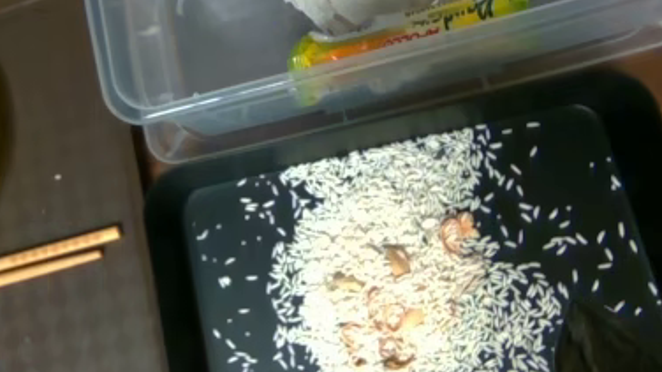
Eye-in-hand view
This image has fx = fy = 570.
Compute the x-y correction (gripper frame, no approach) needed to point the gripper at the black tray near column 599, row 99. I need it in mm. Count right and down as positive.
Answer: (+178, +37)
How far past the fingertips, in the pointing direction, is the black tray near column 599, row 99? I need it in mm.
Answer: 218
